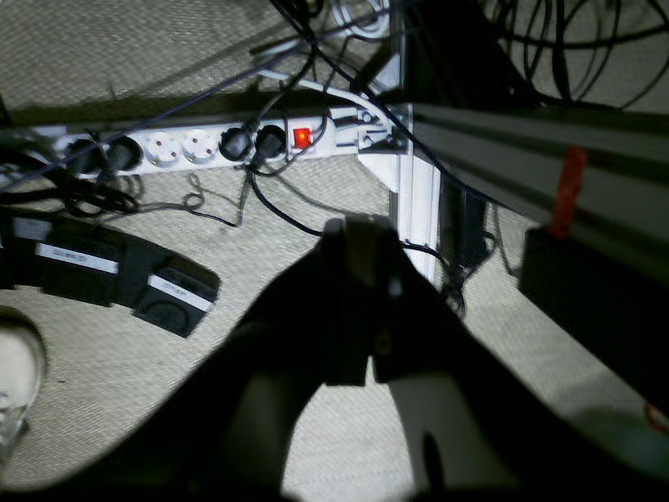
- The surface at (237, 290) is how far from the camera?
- About 64.2 cm
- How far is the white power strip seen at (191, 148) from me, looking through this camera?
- About 46.7 cm
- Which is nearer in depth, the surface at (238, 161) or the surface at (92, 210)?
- The surface at (238, 161)
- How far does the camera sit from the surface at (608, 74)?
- About 54.2 cm
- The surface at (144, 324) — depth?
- About 65.0 cm
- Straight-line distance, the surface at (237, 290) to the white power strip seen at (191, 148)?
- About 25.8 cm
